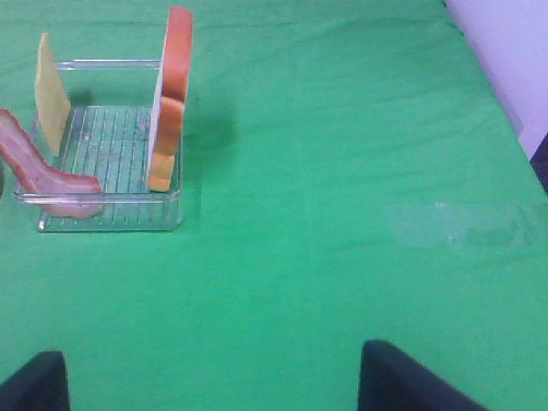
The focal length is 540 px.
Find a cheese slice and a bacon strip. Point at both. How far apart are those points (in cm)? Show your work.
Cheese slice: pixel (52, 104), depth ≈ 51.8 cm
Bacon strip: pixel (38, 177), depth ≈ 44.8 cm
Offset across the image ≈ 7.8 cm
Depth offset = 51.8 − 44.8 = 7.0 cm
Total distance = √(offset across the image² + depth offset²) = √(7.8² + 7.0²) = 10.5 cm
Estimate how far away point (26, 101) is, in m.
0.578
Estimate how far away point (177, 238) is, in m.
0.461
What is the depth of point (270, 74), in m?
0.611
